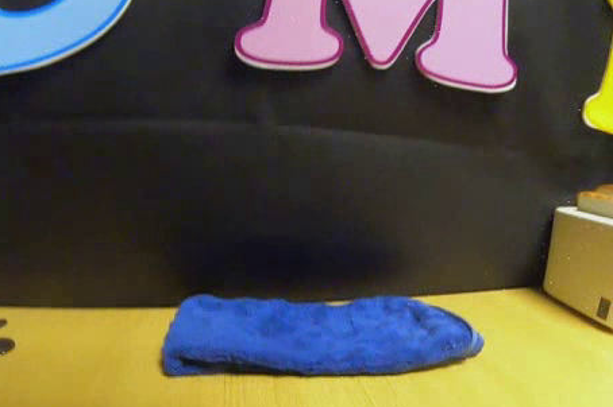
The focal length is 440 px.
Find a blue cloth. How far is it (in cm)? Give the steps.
Position in the image: (380, 336)
Endpoints: (166, 335), (477, 333)
Apparent span = sqrt((477 - 166)**2 + (335 - 333)**2) = 311 px
Real span ~ 33.8 cm
Distance = focal length * real span / apparent span = 440 * 33.8 / 311 = 47.8 cm
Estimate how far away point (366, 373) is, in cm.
43.3
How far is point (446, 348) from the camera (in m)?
0.438
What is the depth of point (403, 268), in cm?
59.5
